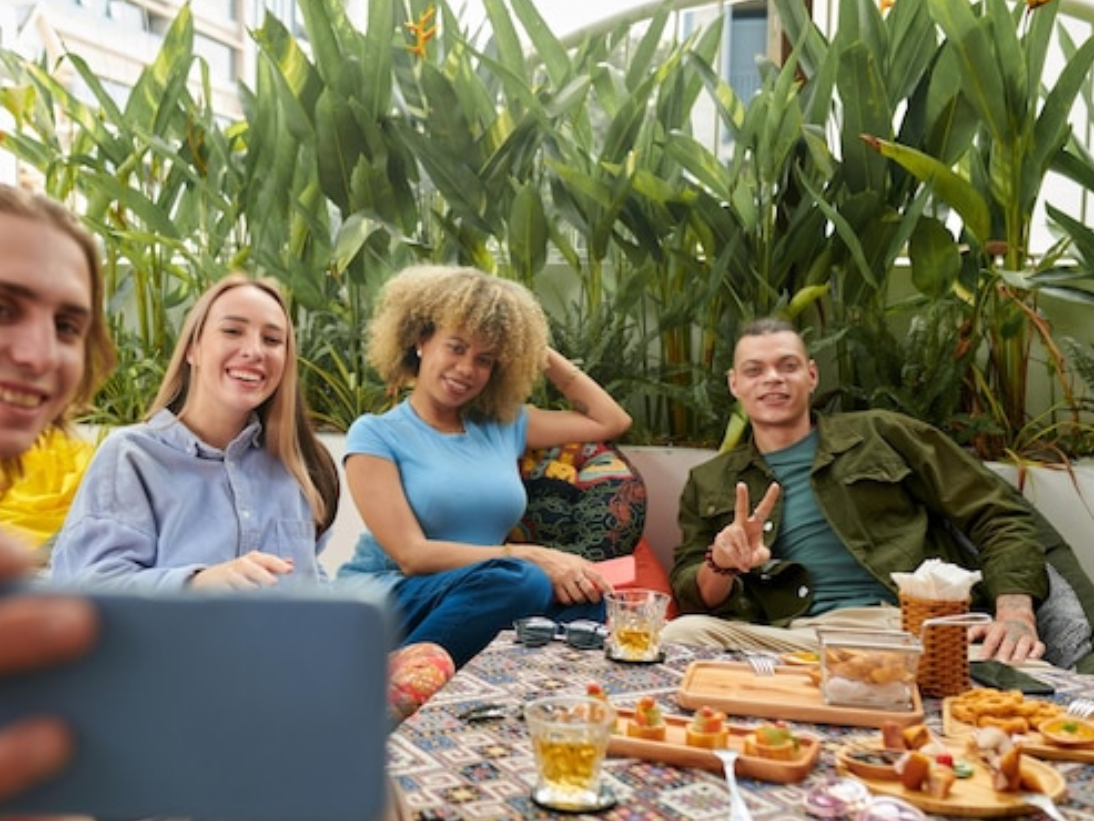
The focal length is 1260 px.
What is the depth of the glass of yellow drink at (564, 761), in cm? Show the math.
Edge pixels: (569, 695), (569, 812)
Real size ~ 12.3 cm
Apparent size = 812 - 695 = 117 px
Distance from the camera = focal length * real size / apparent size = 1260 * 12.3 / 117 = 132.5 cm
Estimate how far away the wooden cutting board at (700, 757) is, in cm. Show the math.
Edge pixels: (610, 735), (817, 759)
Real size ~ 23.8 cm
Apparent size = sqrt((817 - 610)**2 + (759 - 735)**2) = 208 px
Distance from the camera = focal length * real size / apparent size = 1260 * 23.8 / 208 = 144.2 cm
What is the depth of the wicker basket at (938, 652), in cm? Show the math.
Edge pixels: (934, 599), (934, 697)
Real size ~ 13.9 cm
Apparent size = 697 - 599 = 98 px
Distance from the camera = focal length * real size / apparent size = 1260 * 13.9 / 98 = 178.7 cm
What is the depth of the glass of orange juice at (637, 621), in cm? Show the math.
Edge pixels: (637, 588), (637, 663)
Real size ~ 11.4 cm
Apparent size = 663 - 588 = 75 px
Distance from the camera = focal length * real size / apparent size = 1260 * 11.4 / 75 = 191.5 cm
